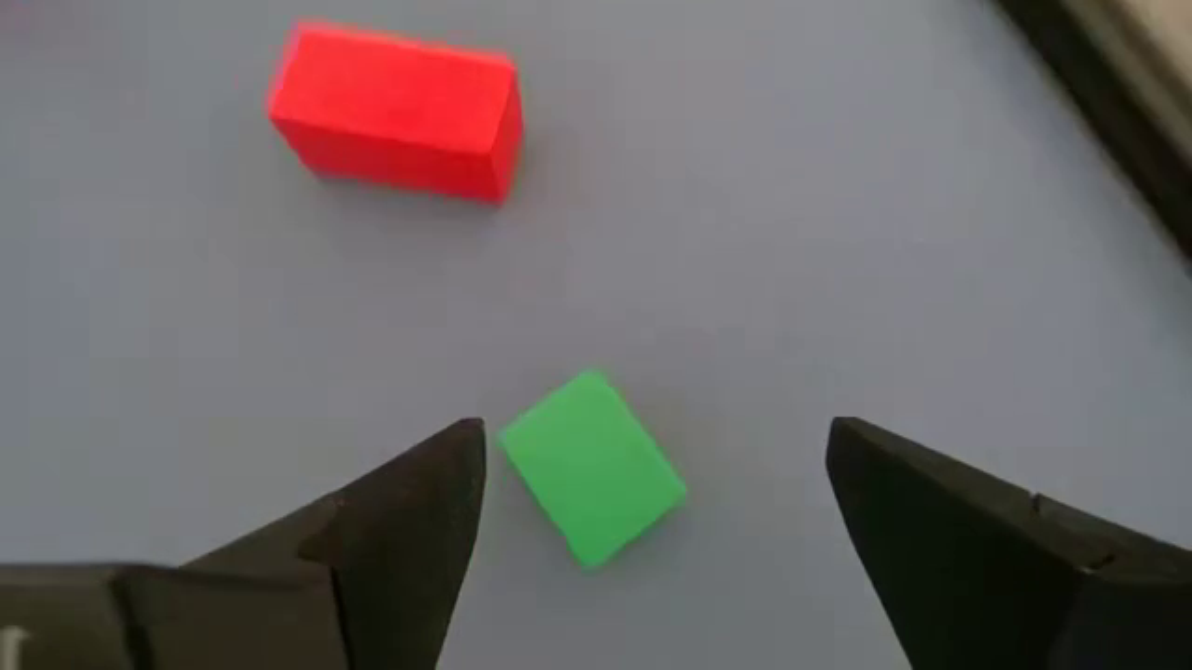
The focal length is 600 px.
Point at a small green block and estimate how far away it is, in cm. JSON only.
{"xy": [595, 464], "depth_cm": 14.5}
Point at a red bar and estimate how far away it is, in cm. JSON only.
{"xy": [393, 112], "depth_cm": 15.8}
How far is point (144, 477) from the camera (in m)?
0.16
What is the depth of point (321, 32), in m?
0.16
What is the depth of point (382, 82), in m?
0.16
